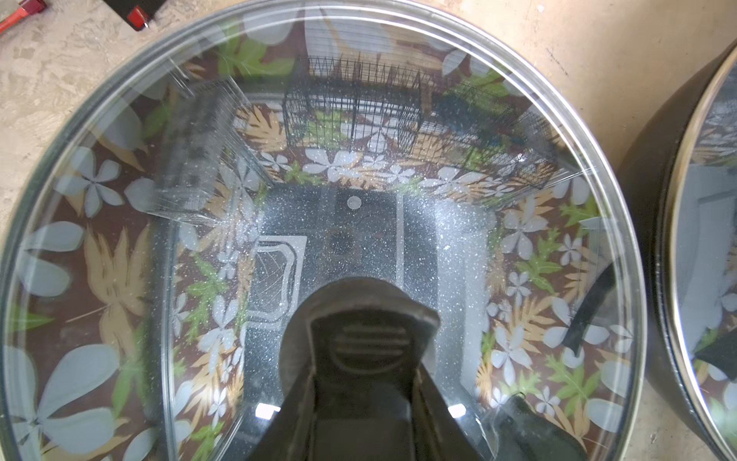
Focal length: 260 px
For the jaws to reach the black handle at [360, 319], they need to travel 2 mm left, 35 mm up and 9 mm back.
